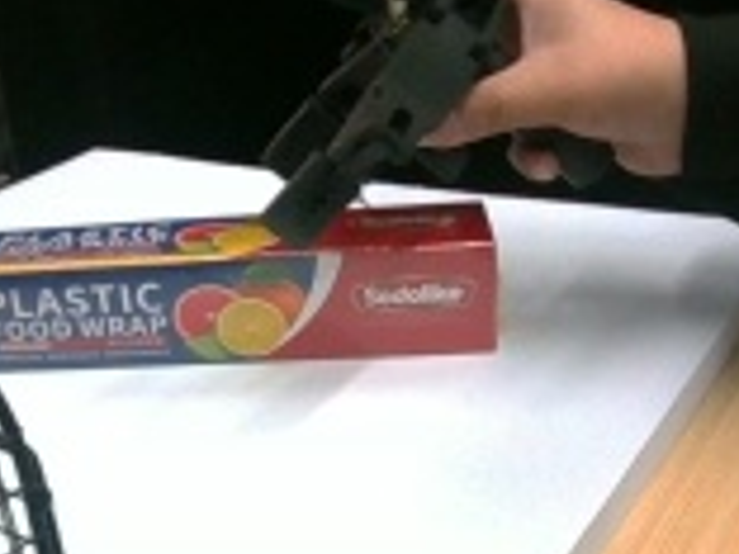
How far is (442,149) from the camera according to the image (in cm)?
42.9

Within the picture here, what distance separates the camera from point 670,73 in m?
0.403

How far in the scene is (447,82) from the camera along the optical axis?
1.307ft

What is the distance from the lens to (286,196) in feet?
1.348
